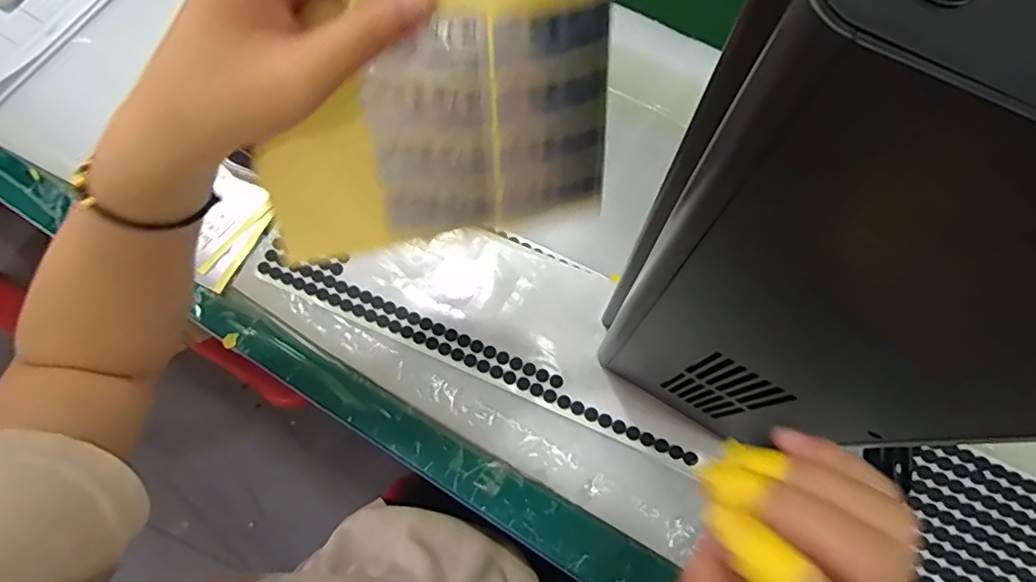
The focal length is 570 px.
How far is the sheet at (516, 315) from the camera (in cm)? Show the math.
Edges: (265, 238), (714, 444)
Actual size ≈ 37.6 cm
Size in the image = √((714 - 265)² + (444 - 238)²) = 494 px
Depth = focal length · actual size / size in the image = 570 · 37.6 / 494 = 43.4 cm
